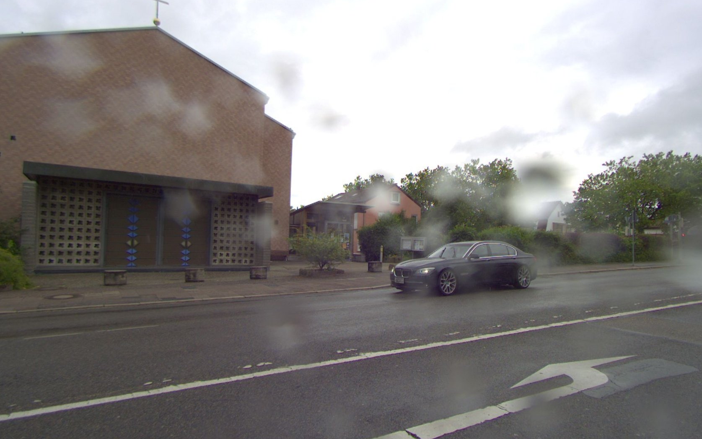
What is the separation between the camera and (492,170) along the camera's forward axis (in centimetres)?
6351

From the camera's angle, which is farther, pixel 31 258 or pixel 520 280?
pixel 31 258

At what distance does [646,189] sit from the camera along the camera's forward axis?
4841cm

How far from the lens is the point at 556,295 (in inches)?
397

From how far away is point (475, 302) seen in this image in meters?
8.95

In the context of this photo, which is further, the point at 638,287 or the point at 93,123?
the point at 93,123

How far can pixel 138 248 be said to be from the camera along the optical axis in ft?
59.6

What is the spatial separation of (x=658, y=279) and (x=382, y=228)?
17758 millimetres

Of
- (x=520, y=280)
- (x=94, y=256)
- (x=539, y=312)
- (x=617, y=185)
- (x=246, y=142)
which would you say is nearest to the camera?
(x=539, y=312)

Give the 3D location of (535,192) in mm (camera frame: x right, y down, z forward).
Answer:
(21554, -3002, 48177)

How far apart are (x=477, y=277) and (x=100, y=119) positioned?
63.5 ft

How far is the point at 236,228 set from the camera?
20.4 m

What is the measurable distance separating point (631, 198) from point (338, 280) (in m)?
47.0

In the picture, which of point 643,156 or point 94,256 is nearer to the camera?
point 94,256

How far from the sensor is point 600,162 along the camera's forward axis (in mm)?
53299

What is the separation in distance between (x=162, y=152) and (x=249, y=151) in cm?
475

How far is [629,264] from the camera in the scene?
22.7 meters

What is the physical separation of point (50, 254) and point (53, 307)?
31.7 feet

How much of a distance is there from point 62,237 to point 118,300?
9264 millimetres

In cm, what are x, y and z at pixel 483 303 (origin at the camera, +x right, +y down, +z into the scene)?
(287, 175, 888)

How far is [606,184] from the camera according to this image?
53.2m

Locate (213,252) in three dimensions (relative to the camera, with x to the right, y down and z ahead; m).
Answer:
(-6.58, 1.54, 19.81)

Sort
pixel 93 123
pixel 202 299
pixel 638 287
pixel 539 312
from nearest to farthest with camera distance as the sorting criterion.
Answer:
pixel 539 312 → pixel 202 299 → pixel 638 287 → pixel 93 123
